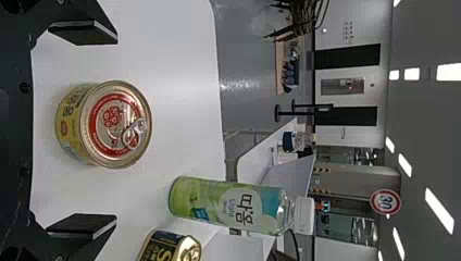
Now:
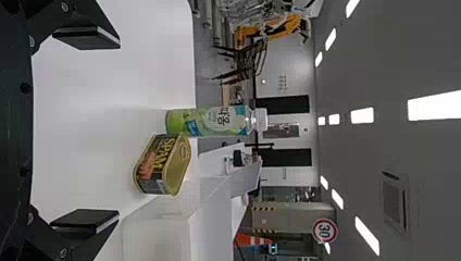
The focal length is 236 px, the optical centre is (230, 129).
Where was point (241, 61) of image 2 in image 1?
[298, 14]
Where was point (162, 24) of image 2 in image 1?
[154, 61]
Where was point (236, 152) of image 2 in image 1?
[286, 135]
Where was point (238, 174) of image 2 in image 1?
[286, 171]
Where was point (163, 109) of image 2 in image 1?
[165, 185]
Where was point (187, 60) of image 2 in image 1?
[206, 85]
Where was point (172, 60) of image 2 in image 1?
[177, 104]
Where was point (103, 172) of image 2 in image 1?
out of view
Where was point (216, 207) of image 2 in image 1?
out of view
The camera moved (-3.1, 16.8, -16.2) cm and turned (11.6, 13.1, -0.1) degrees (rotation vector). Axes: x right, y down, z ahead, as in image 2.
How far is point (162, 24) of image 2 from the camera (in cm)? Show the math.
Same point in image 1: (154, 61)
Lens distortion: small
With the camera's turn undone = (154, 61) rotated by (-11.6, -13.1, 0.1) degrees = (93, 106)
Disparity in y = 106 - 24 = 82 px
Pixels from centre = 106 - 129 = -23 px
Depth = (focal length * move down - pixels from centre * move ahead) / disparity = (236 * 16.8 - (-23) * (-16.2)) / 82 = (3964.8 - 372.6) / 82 = 3592.2 / 82 = 43.8 cm
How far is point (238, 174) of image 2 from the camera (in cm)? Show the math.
Same point in image 1: (286, 171)
Lens distortion: small
With the camera's turn undone = (286, 171) rotated by (-11.6, -13.1, 0.1) degrees = (232, 221)
Disparity in y = 221 - 174 = 47 px
Pixels from centre = 221 - 129 = 92 px
Depth = (focal length * move down - pixels from centre * move ahead) / disparity = (236 * 16.8 - 92 * (-16.2)) / 47 = (3964.8 - (-1490.4)) / 47 = 5455.2 / 47 = 116.1 cm
